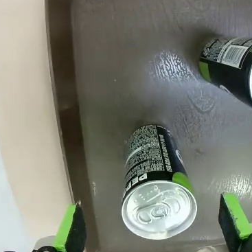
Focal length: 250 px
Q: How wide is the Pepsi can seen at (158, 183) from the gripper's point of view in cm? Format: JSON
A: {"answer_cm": 4.8}
